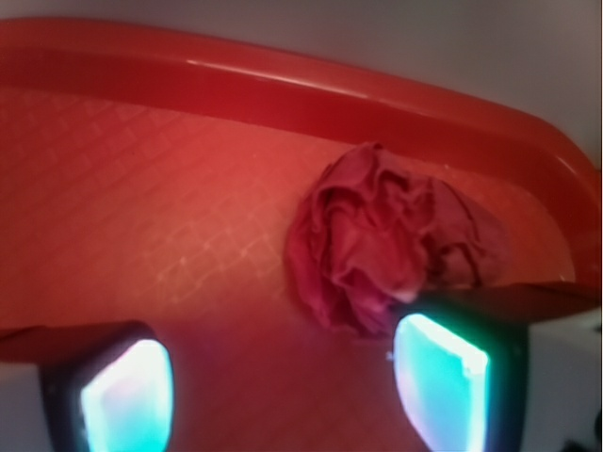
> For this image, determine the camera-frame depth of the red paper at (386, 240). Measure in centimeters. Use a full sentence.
Relative to the camera, the red paper at (386, 240) sits at a depth of 6.2 centimeters.
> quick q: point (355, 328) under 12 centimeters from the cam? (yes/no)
yes
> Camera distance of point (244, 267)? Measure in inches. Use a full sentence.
Seen from the camera, point (244, 267) lies at a depth of 3.7 inches.
